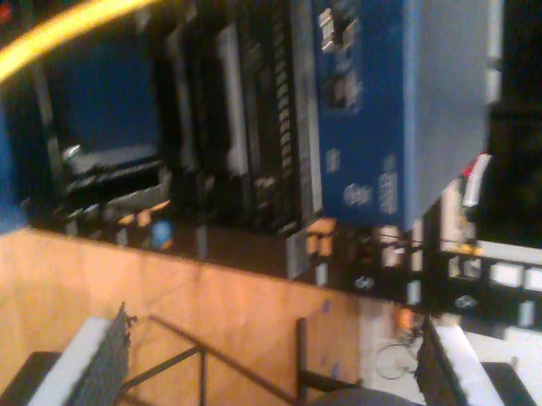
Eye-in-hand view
distance from camera to the surface at 239,376? Answer: ~5.8 feet.
From the camera, how far is the wooden floor at 102,280? Answer: ~3.7 feet.
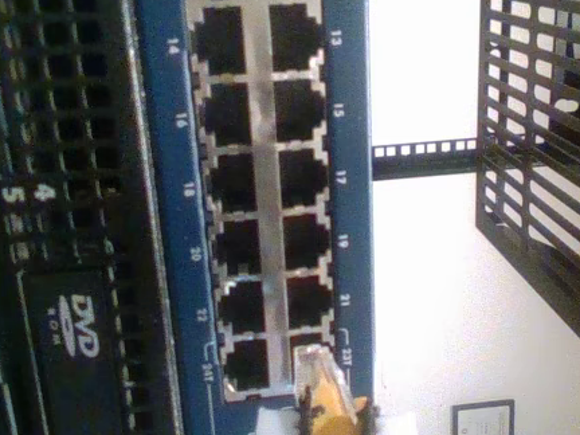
distance from camera to the blue switch at 259,187? Answer: ~0.5 feet.
From the camera, how far is the DVD drive at 81,322? Answer: ~0.5 feet.
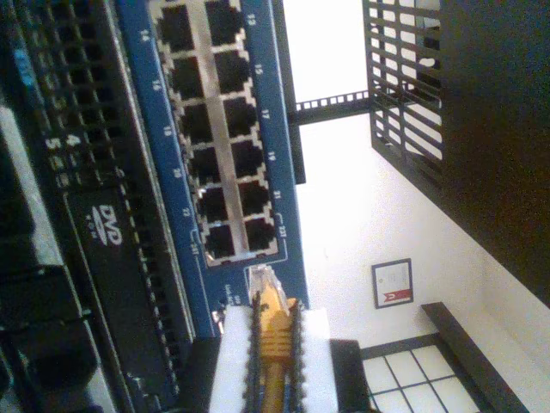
distance from camera to the port block at 219,129? Answer: ~0.5 feet.
From the camera, how far is the blue switch at 284,155? Answer: ~0.6 feet.
